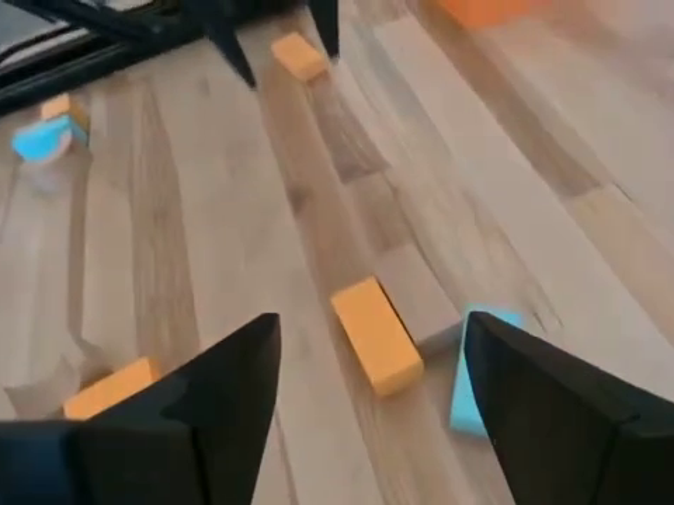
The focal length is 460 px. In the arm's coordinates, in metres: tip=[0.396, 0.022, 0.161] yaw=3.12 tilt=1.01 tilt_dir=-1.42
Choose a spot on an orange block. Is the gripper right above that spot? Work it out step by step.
Orange block: at (377, 334)
Spot straight below the gripper: (433, 470)
Gap right in the image: about -0.020 m
Gap up in the image: about 0.065 m
Image right, in the arm's axes = (cos(yaw), sin(yaw)) = (cos(3.12), sin(3.12)) = (-1.000, 0.022)
Image up, in the arm's axes = (-sin(yaw), cos(yaw)) = (-0.022, -1.000)
Move = gap right * image right + gap up * image up = -0.020 * (-1.000, 0.022) + 0.065 * (-0.022, -1.000) = (0.019, -0.065) m
Goal = tip + move = (0.396, 0.022) + (0.019, -0.065) = (0.415, -0.043) m
Length of the move = sqrt(0.019^2 + (-0.065)^2) = 0.068 m
Lined up (within 0.02 m)? 0.068 >= 0.02, so no
